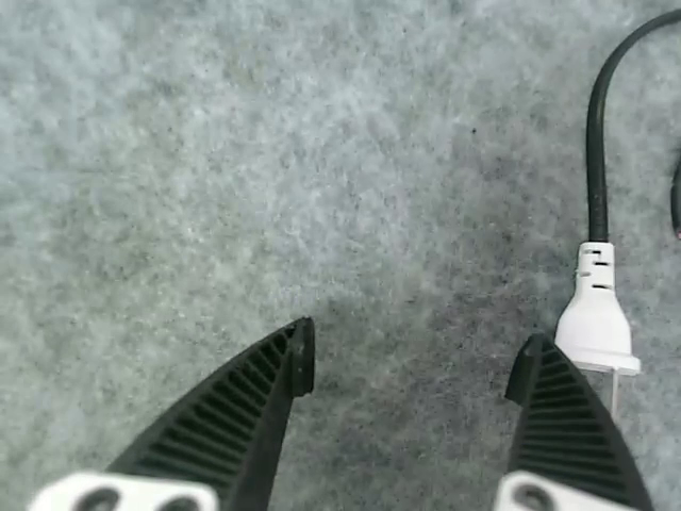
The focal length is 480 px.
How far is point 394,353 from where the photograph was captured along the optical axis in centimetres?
13.9

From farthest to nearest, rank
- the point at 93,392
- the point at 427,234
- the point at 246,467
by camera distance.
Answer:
the point at 427,234 → the point at 93,392 → the point at 246,467

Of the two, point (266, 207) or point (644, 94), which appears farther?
point (644, 94)

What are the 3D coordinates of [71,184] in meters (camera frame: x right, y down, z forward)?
(-0.072, -0.018, 0.125)

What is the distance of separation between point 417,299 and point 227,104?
77 millimetres

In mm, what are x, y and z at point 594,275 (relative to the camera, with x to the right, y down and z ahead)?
(73, 6, 145)

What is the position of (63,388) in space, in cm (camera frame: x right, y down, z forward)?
(-7.3, 3.3, 12.2)

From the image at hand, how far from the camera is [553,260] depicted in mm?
151

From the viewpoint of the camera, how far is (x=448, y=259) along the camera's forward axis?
0.473 feet

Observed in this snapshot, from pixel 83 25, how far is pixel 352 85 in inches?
2.90

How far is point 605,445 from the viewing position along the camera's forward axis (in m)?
0.089

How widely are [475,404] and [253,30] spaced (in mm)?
126

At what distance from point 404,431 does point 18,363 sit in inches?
4.07

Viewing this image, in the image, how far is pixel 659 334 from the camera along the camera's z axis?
0.516ft

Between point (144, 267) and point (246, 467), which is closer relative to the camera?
point (246, 467)

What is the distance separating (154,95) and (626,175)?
14.7 centimetres

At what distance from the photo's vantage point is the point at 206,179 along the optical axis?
0.431 ft

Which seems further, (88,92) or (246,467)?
(88,92)

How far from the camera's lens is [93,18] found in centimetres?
12.8

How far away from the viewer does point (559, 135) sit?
0.154 metres

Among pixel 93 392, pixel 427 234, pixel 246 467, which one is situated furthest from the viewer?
pixel 427 234

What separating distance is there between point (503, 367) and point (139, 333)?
0.104 metres

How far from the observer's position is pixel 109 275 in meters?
0.125
